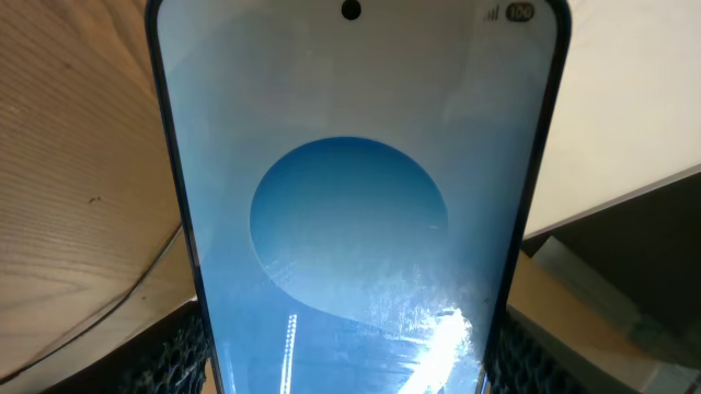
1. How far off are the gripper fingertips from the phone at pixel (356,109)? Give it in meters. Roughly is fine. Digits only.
0.06
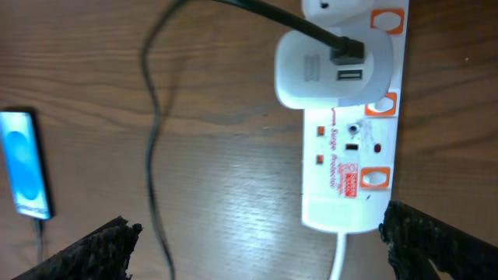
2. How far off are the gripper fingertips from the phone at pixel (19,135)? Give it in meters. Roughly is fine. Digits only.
0.40
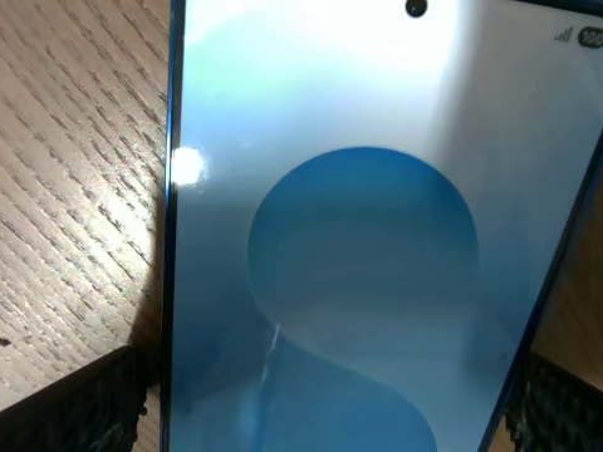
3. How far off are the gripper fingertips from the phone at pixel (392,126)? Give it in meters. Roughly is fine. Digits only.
0.06
